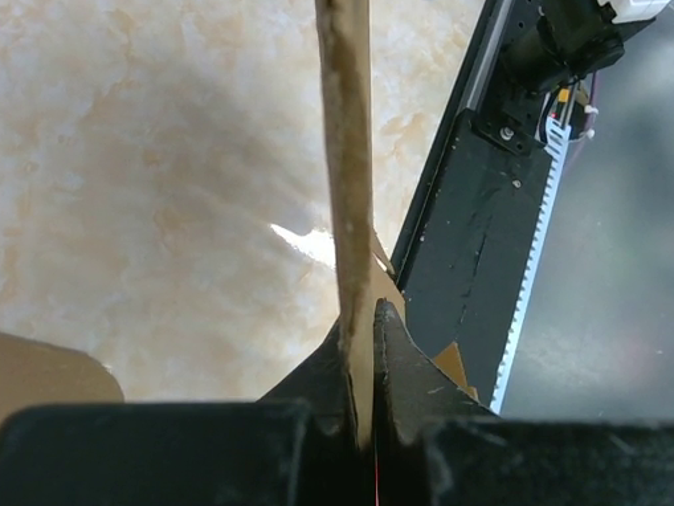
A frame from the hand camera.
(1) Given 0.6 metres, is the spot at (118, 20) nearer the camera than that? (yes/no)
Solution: yes
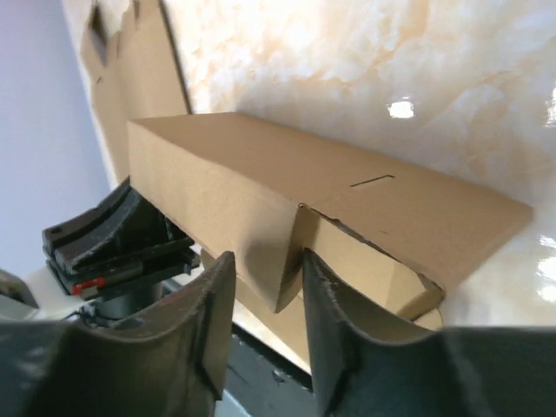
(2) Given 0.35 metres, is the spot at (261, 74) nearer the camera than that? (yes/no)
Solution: yes
